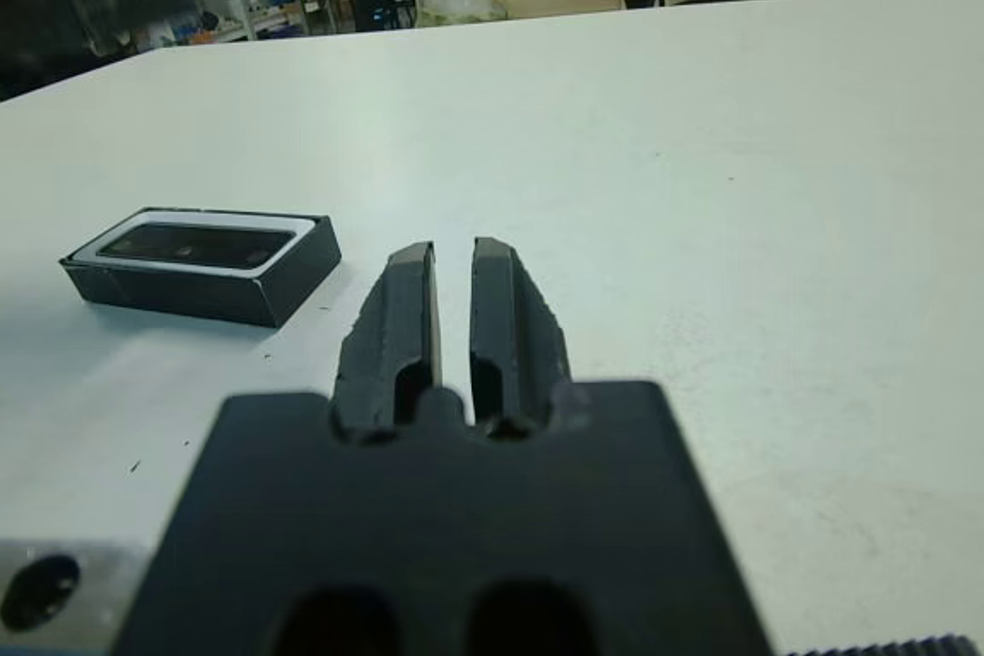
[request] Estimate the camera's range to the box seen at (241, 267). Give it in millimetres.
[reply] 189
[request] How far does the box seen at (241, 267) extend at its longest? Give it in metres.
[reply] 0.114
